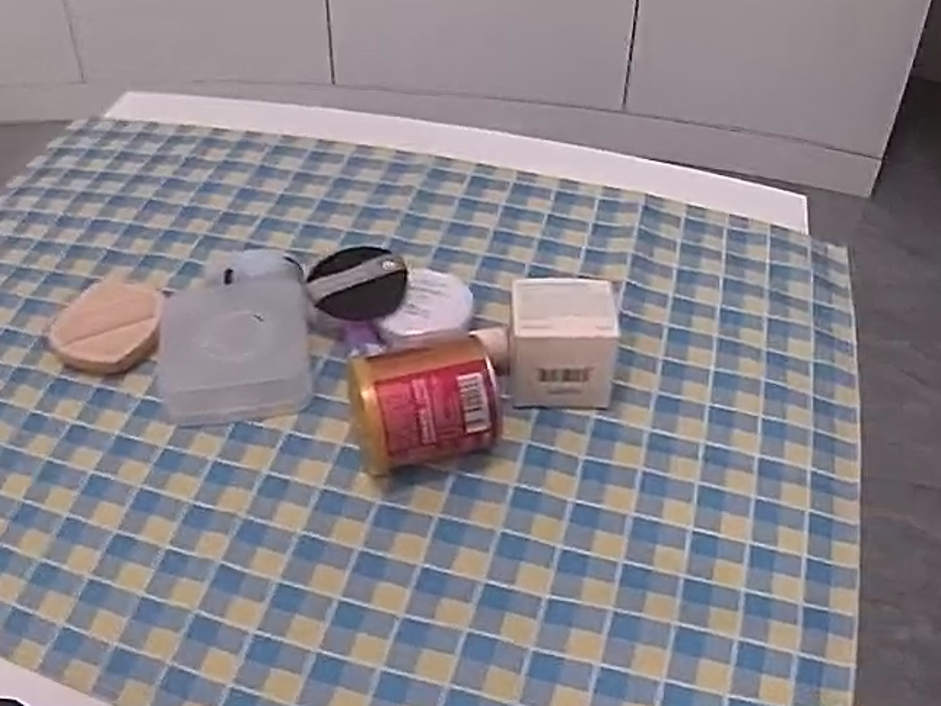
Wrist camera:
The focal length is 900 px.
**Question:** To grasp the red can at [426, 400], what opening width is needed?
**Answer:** 6.7 cm

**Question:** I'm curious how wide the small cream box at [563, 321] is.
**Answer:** 5.1 cm

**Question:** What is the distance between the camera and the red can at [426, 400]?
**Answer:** 40.0 cm

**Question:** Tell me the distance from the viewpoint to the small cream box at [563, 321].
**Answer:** 42.6 cm

